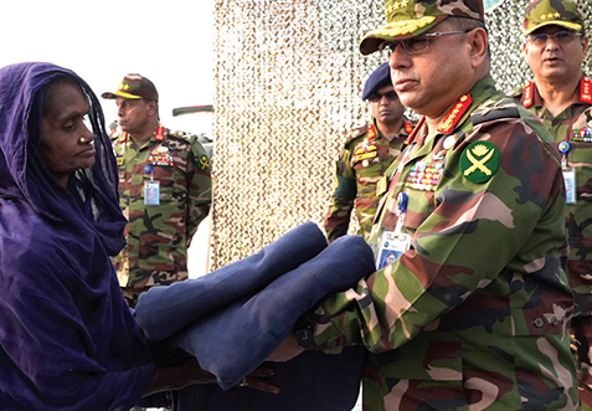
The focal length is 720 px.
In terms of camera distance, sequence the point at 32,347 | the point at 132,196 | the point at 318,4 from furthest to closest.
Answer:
the point at 318,4 → the point at 132,196 → the point at 32,347

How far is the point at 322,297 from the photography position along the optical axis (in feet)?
5.69

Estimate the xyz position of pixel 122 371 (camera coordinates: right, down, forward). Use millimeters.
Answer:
(-477, 457, 1972)

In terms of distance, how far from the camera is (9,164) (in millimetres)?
1883

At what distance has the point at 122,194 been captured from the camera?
5008 millimetres

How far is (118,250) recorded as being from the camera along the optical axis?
2.12m

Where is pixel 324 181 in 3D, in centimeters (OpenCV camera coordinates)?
(29, -24, 727)

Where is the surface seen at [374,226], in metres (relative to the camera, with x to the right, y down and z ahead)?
(0.23, 0.06, 2.15)

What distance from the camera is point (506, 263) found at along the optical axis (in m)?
1.72

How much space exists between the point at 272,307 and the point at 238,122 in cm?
680

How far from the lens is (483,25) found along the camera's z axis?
6.41ft

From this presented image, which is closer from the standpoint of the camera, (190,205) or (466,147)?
(466,147)

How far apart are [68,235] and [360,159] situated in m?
3.20

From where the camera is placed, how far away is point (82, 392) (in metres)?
1.83

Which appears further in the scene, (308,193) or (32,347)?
(308,193)

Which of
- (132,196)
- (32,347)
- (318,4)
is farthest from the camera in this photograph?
(318,4)

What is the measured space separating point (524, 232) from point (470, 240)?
14cm

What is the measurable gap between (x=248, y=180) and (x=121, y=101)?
10.8 ft

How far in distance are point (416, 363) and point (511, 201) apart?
494mm

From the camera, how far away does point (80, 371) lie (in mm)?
1829

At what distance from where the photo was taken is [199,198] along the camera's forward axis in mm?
5091

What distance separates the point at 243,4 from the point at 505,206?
6.98 metres

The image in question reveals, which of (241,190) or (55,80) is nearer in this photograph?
(55,80)
